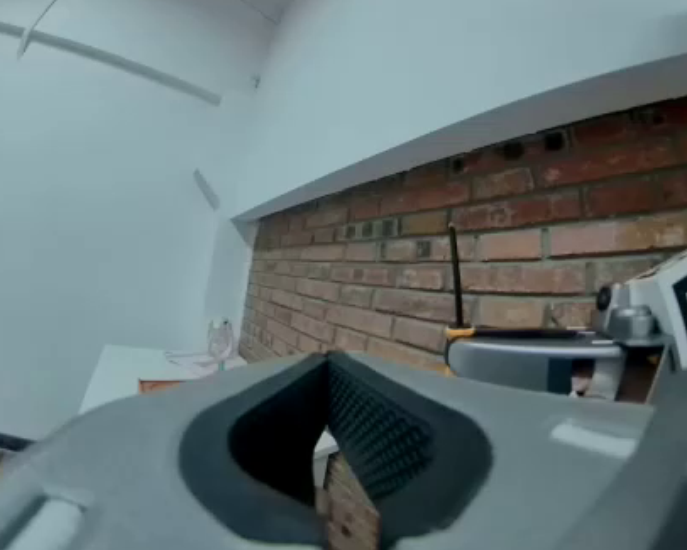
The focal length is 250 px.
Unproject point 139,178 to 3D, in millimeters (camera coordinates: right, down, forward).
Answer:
(-1015, -449, 988)

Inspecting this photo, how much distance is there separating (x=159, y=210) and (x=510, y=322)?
4.701 feet

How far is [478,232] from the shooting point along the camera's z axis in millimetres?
450

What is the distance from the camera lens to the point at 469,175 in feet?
1.533

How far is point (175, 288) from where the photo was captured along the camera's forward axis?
1.155 meters

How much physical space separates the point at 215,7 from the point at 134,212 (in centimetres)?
152.1

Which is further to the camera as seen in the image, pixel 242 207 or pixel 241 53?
pixel 241 53

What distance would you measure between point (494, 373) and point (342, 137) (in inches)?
22.78

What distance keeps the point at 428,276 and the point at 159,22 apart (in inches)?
76.80

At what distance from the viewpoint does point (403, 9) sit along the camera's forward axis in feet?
1.443

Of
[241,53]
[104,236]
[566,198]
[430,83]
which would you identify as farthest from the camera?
[241,53]

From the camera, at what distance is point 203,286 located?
46.02 inches

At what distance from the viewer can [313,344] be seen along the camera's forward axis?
2.538ft

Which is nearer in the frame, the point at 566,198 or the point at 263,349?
the point at 566,198

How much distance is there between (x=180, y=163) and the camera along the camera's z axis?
3.669 ft

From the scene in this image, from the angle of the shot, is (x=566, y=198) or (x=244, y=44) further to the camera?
(x=244, y=44)

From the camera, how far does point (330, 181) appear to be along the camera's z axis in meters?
0.638

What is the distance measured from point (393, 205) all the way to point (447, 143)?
0.227 m

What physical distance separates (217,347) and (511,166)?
1.236 m

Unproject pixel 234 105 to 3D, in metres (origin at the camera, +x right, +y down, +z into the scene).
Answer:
(-0.613, -0.938, 1.159)

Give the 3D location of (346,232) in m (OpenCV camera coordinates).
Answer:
(0.008, -0.123, 0.737)

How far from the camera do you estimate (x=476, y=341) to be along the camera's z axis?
0.147 meters

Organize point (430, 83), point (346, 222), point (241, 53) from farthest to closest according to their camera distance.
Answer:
point (241, 53)
point (346, 222)
point (430, 83)
